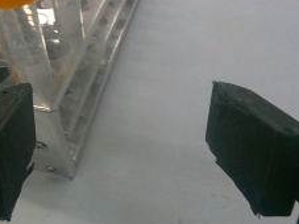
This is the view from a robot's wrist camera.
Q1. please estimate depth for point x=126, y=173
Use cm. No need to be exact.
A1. 19 cm

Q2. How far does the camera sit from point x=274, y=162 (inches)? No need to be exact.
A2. 3 in

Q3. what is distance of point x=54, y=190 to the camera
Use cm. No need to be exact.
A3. 18 cm

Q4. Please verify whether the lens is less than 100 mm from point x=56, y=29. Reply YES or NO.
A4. NO

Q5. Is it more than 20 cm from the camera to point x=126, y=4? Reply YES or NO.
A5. YES

